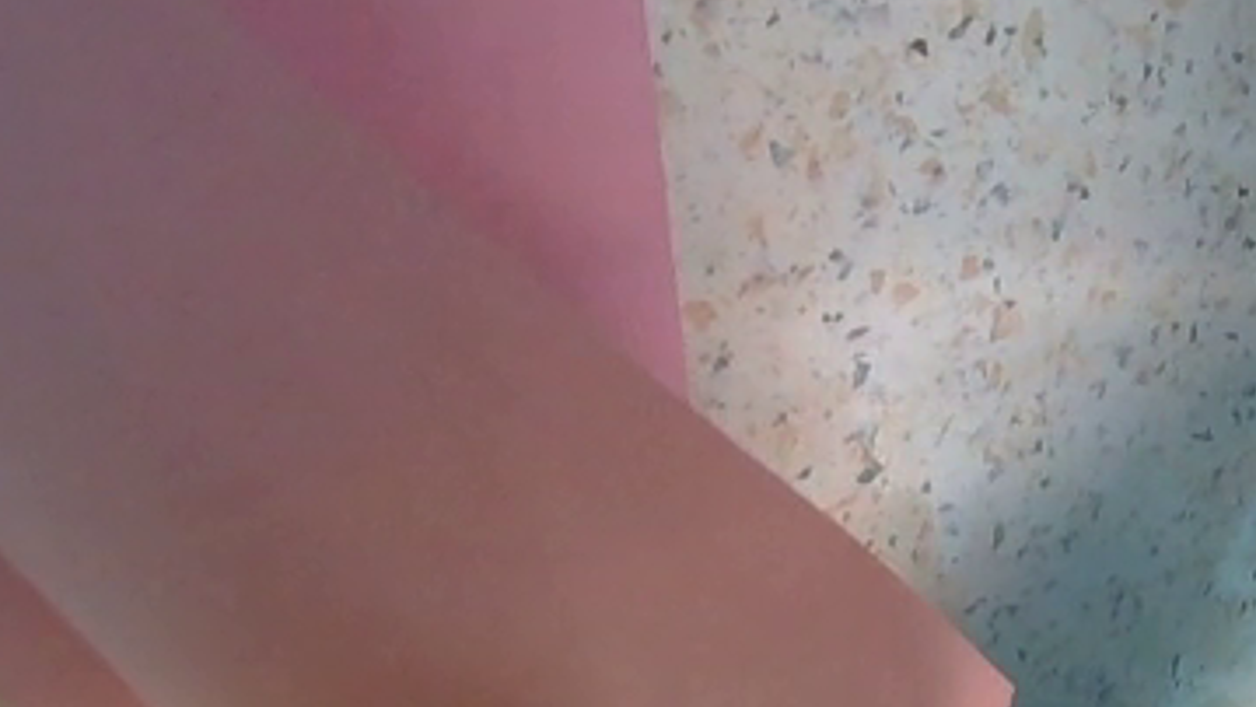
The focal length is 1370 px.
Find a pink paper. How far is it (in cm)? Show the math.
Location: (309, 425)
Endpoints: (38, 595), (425, 200)
Apparent size = √((425 - 38)² + (595 - 200)²) = 553 px
Actual size ≈ 3.4 cm
Distance = focal length × actual size / apparent size = 1370 × 3.4 / 553 = 8.4 cm
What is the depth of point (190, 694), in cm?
9.0
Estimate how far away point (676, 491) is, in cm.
9.1
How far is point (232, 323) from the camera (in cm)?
7.8
